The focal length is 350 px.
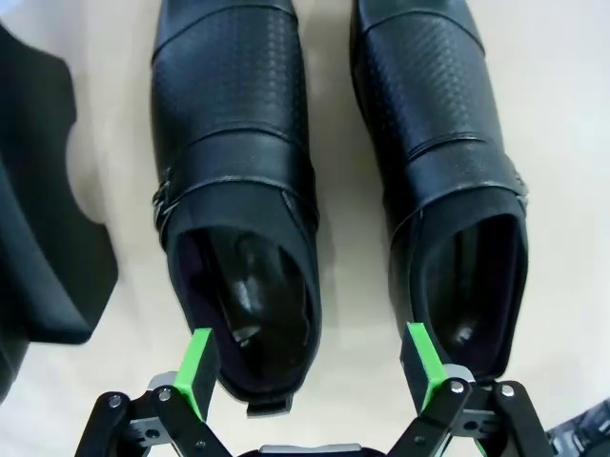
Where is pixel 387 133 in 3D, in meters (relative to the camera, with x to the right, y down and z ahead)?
(0.042, -0.051, 0.166)

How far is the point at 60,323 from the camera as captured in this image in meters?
0.182

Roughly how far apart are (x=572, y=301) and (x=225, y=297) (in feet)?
1.079

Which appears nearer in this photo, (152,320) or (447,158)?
(447,158)

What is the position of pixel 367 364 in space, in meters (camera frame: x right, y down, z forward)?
(0.054, 0.111, 0.280)

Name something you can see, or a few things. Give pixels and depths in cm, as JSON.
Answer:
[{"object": "stand", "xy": [38, 258], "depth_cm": 15.6}]

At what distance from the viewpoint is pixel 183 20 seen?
15.4 centimetres

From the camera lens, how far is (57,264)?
0.169 metres

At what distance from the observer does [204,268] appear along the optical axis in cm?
15.8

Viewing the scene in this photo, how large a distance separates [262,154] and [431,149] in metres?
0.075

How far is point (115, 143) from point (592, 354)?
1.780 ft

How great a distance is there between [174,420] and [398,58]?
0.586 ft

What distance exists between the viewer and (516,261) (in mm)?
161

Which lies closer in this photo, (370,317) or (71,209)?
(71,209)

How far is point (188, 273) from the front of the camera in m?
0.151

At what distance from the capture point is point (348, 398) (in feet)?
0.969

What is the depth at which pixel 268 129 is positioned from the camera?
0.459ft

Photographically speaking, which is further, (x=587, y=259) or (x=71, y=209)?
(x=587, y=259)
